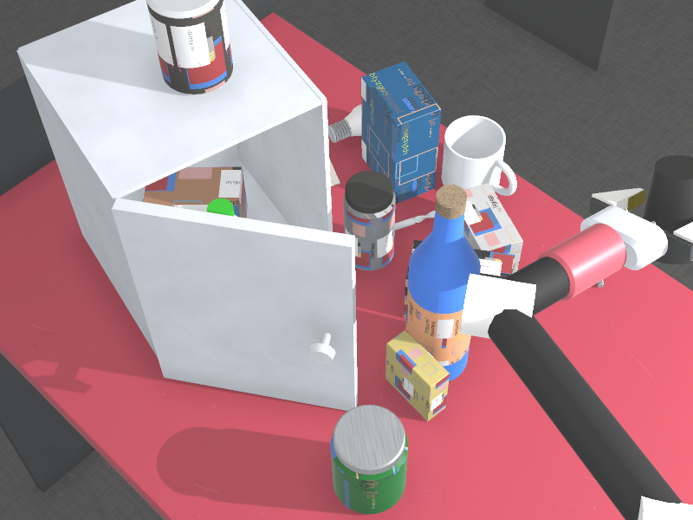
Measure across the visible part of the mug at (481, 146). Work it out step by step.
True size: about 9.2 cm
Endpoints: (478, 184), (484, 117)
Size in pixels = sqrt((484 - 478)^2 + (184 - 117)^2) = 67 px
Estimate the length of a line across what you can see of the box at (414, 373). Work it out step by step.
True size: about 10.0 cm
Endpoints: (386, 344), (445, 404)
Size in pixels = sqrt((445 - 386)^2 + (404 - 344)^2) = 84 px
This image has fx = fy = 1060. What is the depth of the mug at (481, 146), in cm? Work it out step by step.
Depth = focal length * true size / size in pixels = 1060 * 9.2 / 67 = 145.6 cm
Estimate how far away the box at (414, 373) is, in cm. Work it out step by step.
Depth = focal length * true size / size in pixels = 1060 * 10.0 / 84 = 126.2 cm
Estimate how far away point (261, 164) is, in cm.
138.0
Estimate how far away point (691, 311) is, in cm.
131.0
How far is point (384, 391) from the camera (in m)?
1.252
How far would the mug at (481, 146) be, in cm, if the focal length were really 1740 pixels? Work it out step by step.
Depth = focal length * true size / size in pixels = 1740 * 9.2 / 67 = 238.9 cm
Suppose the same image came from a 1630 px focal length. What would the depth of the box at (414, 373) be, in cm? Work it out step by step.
Depth = focal length * true size / size in pixels = 1630 * 10.0 / 84 = 194.0 cm
